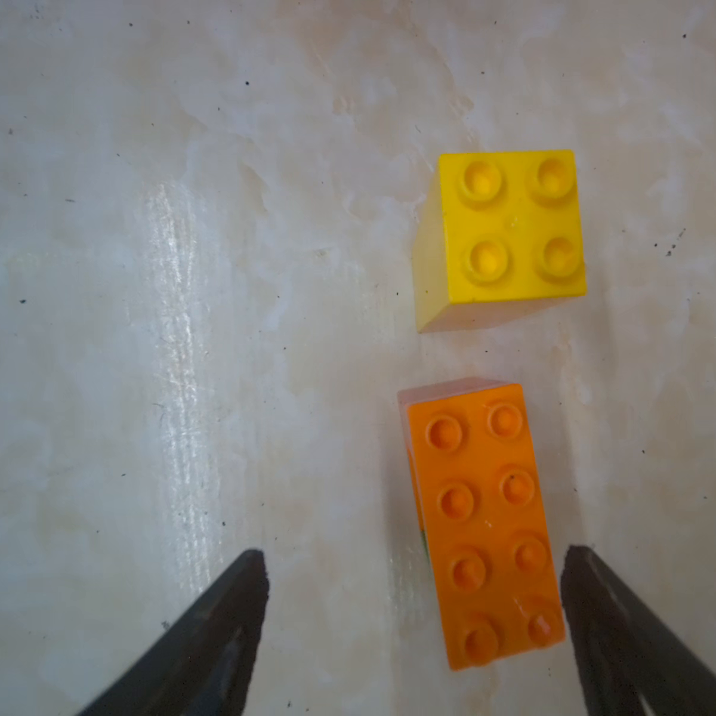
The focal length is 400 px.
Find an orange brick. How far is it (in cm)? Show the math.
Location: (462, 419)
Edge pixels: (423, 530), (543, 509)
Apparent size = sqrt((543 - 423)^2 + (530 - 509)^2) = 122 px
Actual size ≈ 3.2 cm
Depth = focal length * actual size / apparent size = 400 * 3.2 / 122 = 10.5 cm
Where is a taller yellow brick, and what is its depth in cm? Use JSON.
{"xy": [498, 247], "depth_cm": 9.2}
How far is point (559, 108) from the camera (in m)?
0.173
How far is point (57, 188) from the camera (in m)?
0.154
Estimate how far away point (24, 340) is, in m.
0.150
